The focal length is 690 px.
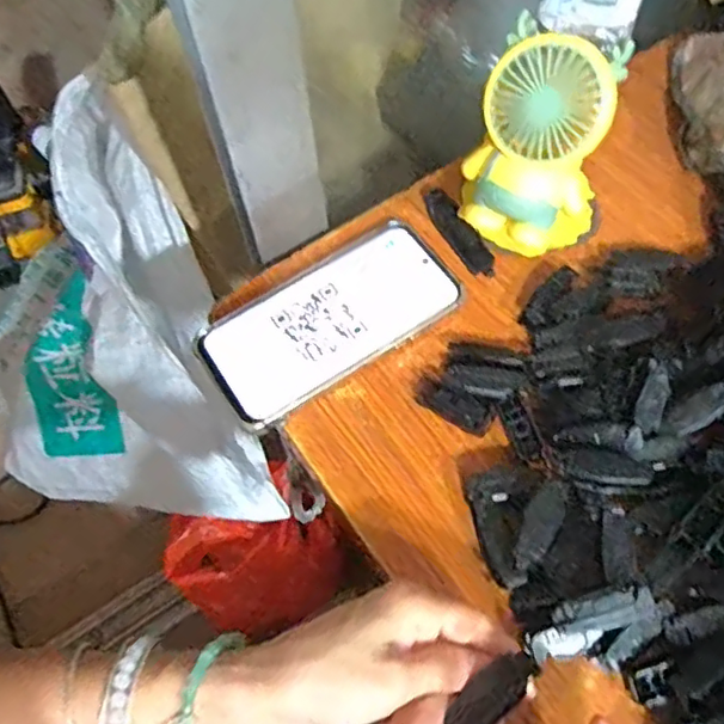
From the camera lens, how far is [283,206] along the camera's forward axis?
46.8 centimetres

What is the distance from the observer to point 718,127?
0.463 metres

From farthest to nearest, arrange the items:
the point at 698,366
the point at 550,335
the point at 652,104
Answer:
the point at 652,104 → the point at 550,335 → the point at 698,366

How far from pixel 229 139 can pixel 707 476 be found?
32.1 cm

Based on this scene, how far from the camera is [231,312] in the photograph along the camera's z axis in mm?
456

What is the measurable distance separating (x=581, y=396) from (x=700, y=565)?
10.7 centimetres

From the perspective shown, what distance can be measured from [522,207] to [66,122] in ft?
1.362

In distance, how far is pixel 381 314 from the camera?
446 mm

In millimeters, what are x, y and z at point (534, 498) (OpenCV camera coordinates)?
(90, 71, 362)

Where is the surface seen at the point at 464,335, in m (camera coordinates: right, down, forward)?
(0.066, -0.017, 0.445)

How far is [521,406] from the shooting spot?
407 millimetres

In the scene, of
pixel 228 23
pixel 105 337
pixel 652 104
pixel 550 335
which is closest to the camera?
pixel 228 23

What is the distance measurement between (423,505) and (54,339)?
1.726 ft

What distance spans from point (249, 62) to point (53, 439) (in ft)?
1.861

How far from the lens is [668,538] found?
35.8 cm

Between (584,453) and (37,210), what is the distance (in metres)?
0.964

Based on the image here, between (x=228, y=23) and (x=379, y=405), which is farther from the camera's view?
(x=379, y=405)

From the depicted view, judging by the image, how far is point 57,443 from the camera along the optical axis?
0.783 m

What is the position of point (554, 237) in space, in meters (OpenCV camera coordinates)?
(0.133, -0.086, 0.476)

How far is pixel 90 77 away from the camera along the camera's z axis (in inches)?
22.86

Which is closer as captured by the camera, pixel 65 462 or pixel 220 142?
pixel 220 142

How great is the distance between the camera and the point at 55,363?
0.770 m

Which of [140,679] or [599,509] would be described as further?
[599,509]
